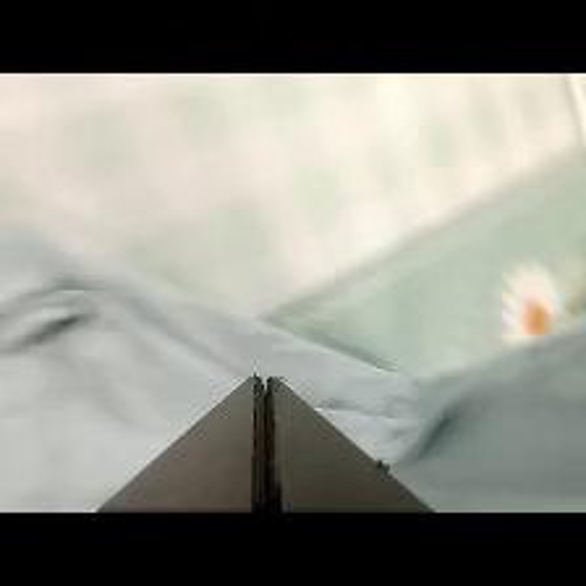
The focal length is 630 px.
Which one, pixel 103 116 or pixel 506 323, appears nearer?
pixel 103 116

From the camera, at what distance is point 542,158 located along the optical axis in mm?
665

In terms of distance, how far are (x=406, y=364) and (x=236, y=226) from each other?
20.4cm

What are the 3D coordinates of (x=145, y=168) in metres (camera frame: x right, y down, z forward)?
(-0.081, -0.086, 0.399)

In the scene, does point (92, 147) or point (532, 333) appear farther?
point (532, 333)

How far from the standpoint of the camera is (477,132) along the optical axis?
1.968ft

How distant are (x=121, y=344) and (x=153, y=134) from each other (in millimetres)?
135

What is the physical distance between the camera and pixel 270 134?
45.7 centimetres

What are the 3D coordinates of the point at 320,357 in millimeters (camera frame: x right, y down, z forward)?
(37, 42, 486)

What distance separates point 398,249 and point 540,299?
0.696ft

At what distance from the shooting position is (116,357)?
1.283ft

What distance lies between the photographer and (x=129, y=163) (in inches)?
15.47

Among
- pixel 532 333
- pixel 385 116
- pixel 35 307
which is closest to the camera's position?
pixel 35 307

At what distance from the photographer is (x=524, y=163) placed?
64.5cm

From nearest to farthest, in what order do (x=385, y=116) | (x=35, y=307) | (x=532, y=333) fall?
(x=35, y=307), (x=385, y=116), (x=532, y=333)

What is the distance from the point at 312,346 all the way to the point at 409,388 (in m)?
0.114

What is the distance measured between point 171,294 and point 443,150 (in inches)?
11.94

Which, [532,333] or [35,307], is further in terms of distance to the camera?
[532,333]

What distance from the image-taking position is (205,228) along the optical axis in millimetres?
426

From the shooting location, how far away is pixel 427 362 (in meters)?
0.557

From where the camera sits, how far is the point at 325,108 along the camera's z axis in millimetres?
488

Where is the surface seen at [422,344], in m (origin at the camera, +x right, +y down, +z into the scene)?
(0.132, 0.036, 0.554)

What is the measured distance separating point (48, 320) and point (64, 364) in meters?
0.028
